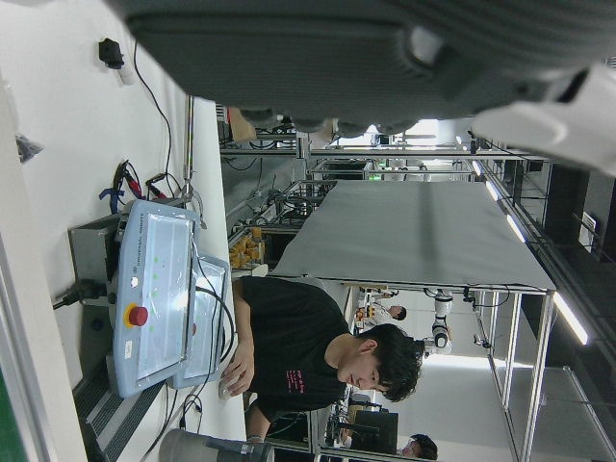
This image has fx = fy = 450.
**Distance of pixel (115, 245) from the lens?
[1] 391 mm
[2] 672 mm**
[2]

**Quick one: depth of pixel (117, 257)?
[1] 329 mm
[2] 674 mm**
[2]

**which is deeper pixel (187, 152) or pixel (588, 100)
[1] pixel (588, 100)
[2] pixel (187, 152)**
[2]

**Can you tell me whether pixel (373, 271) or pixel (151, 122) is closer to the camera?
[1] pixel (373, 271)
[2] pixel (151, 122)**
[2]

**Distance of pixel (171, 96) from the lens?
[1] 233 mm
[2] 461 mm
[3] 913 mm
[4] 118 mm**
[3]

